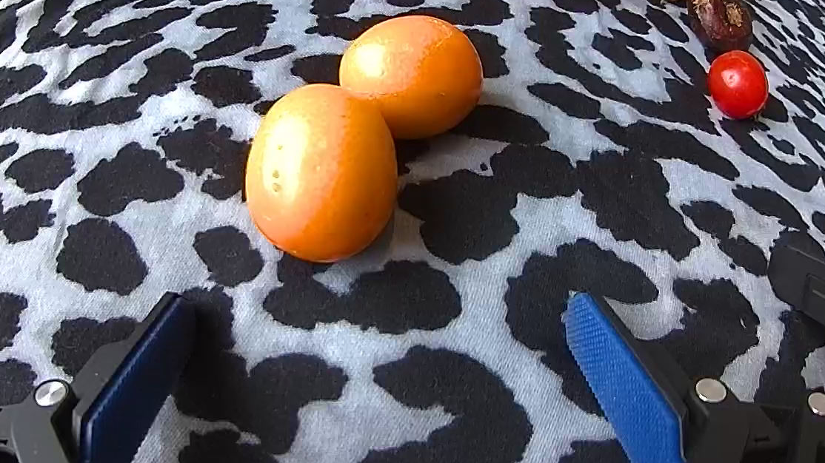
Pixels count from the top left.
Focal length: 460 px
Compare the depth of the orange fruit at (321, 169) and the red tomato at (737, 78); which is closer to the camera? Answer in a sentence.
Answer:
Looking at the orange fruit at (321, 169) and the red tomato at (737, 78), the camera sits closer to the orange fruit.
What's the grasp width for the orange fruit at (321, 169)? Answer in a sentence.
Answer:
To fit around the orange fruit at (321, 169), the fingers should spread 3.5 cm.
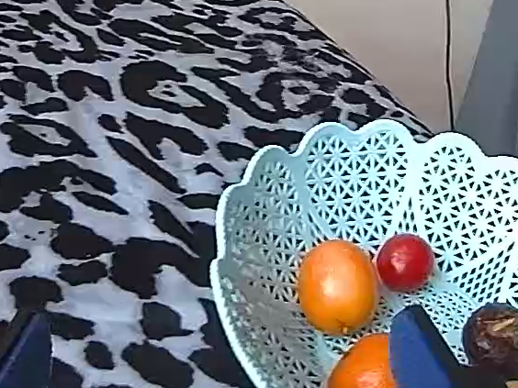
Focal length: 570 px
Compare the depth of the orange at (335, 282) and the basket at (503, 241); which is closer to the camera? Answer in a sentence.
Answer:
Looking at the orange at (335, 282) and the basket at (503, 241), the camera sits closer to the orange.
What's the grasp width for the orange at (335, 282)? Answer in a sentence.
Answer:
To fit around the orange at (335, 282), the fingers should spread 3.4 cm.
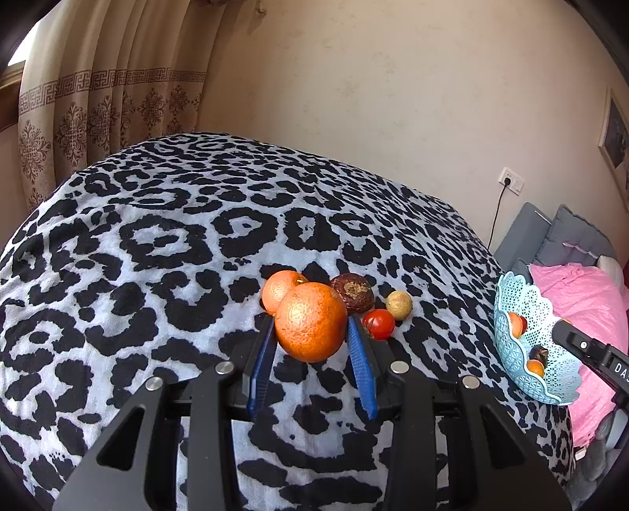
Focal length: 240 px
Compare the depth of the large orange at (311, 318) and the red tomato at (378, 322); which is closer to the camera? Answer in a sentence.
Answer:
Looking at the large orange at (311, 318) and the red tomato at (378, 322), the camera sits closer to the large orange.
